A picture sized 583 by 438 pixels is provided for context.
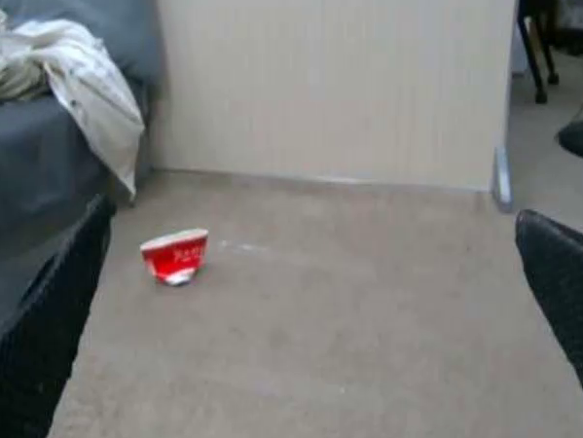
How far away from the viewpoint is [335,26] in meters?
1.448

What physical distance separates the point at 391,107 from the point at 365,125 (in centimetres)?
9.0

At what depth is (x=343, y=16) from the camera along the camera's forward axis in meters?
1.433

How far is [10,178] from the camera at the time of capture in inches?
43.10

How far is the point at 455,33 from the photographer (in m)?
1.366

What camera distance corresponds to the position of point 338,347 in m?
0.886

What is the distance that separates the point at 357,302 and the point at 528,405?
1.166 ft

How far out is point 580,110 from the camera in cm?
216.7

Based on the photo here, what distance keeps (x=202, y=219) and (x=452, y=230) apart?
27.03 inches

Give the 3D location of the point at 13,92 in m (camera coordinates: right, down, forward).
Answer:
(-0.772, -0.262, 1.299)

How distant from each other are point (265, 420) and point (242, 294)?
0.334 meters

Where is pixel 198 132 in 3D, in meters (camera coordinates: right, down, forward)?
(-0.327, -0.225, 1.664)

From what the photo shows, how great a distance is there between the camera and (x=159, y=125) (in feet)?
5.577

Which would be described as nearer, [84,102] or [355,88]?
[84,102]

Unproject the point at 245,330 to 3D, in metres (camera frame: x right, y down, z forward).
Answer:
(-0.091, 0.168, 0.946)

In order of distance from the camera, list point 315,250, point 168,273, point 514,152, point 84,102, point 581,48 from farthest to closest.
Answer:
point 581,48 > point 514,152 > point 84,102 > point 315,250 > point 168,273

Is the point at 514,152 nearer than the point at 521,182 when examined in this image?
No

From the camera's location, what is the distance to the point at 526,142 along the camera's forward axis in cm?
184.0

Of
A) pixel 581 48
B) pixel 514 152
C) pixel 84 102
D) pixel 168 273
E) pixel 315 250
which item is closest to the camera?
pixel 168 273

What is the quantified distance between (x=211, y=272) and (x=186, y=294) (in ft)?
0.302

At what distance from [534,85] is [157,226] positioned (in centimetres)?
215.7

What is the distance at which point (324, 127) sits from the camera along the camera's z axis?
60.52 inches
